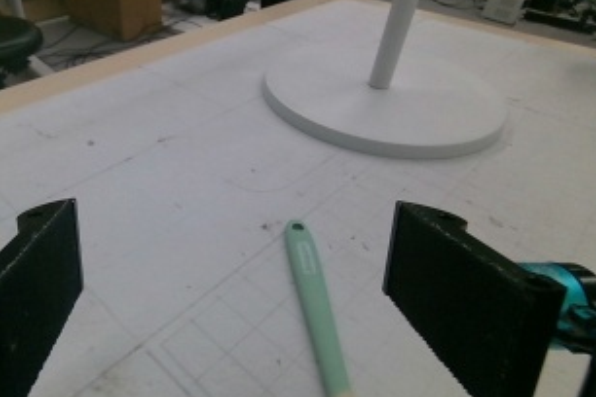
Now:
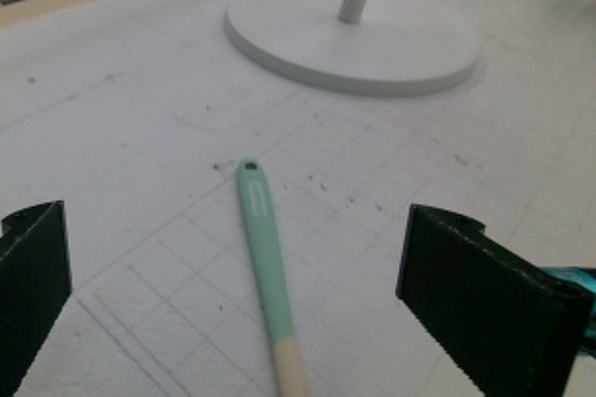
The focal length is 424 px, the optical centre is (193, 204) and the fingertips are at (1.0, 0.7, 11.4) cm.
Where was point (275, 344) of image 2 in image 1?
out of view
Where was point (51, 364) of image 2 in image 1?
out of view
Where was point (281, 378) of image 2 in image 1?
out of view
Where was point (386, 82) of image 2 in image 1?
[419, 146]
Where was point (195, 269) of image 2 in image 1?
[253, 324]
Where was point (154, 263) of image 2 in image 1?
[215, 318]
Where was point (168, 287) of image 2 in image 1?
[229, 340]
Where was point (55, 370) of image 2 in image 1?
out of view
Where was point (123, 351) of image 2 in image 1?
out of view
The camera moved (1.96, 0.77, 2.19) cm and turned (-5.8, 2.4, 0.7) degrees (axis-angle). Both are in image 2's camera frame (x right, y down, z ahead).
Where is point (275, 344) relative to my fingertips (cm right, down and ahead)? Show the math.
In image 1: out of view, so can't triangulate
Estimated depth ≈ 16.3 cm
Right of the camera = (x - centre x) · depth / focal length = (275 - 193) · 16.3 / 424 = 3.2 cm
Down from the camera = (y - centre y) · depth / focal length = (344 - 204) · 16.3 / 424 = 5.4 cm
Offset = (right, down, depth) - fingertips = (3.2, 5.4, 16.3) - (1.0, 0.7, 11.4) = (2.2, 4.7, 4.9) cm
Would the fingertips close on that exact spot? no
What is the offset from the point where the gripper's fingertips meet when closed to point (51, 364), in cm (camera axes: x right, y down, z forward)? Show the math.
In image 1: out of view, so can't triangulate
Estimated depth ≈ 15.8 cm
Right of the camera = (x - centre x) · depth / focal length = (51 - 193) · 15.8 / 424 = -5.3 cm
Down from the camera = (y - centre y) · depth / focal length = (364 - 204) · 15.8 / 424 = 6.0 cm
Offset = (right, down, depth) - fingertips = (-5.3, 6.0, 15.8) - (1.0, 0.7, 11.4) = (-6.3, 5.3, 4.4) cm
Would the fingertips close on that exact spot? no
